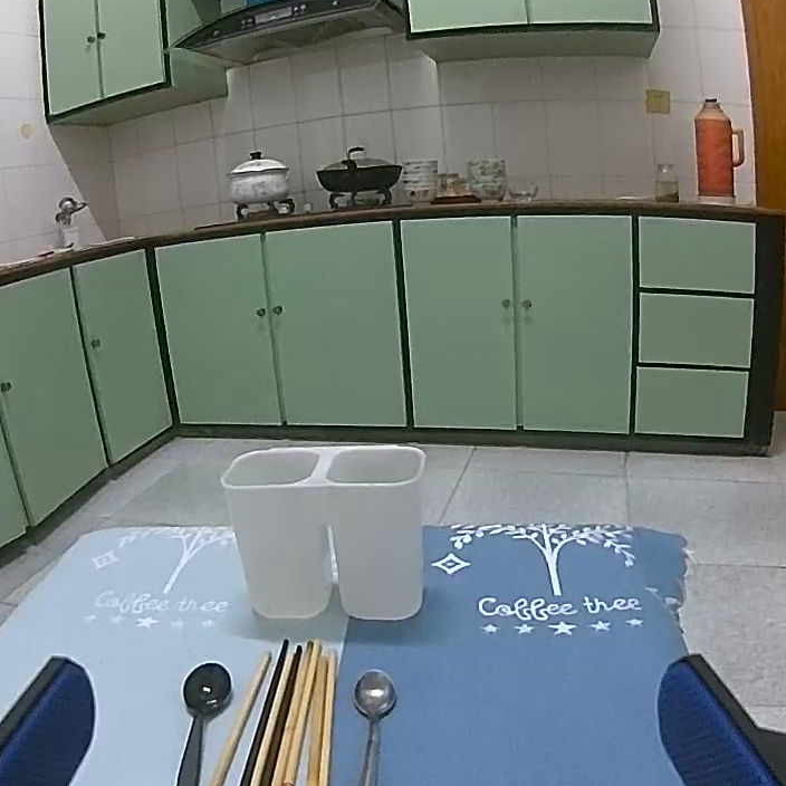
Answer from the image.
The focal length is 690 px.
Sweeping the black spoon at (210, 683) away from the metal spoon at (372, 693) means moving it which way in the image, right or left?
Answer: left
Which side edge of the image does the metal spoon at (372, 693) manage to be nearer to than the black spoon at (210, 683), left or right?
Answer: right
